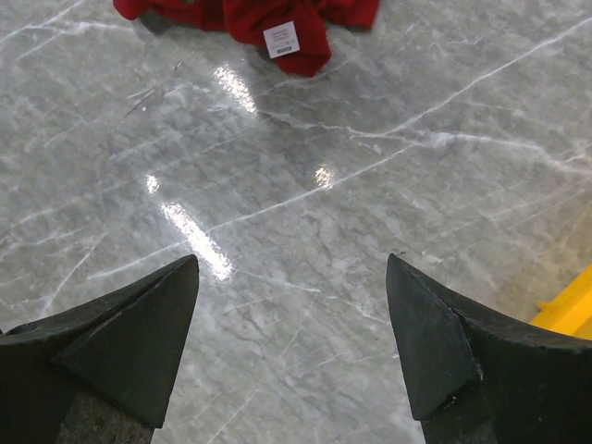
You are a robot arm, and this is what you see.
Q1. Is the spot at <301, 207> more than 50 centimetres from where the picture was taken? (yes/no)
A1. No

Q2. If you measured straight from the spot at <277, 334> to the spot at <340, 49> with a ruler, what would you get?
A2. Around 26.5 centimetres.

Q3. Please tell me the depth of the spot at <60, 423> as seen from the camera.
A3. Close to 7.0 centimetres.

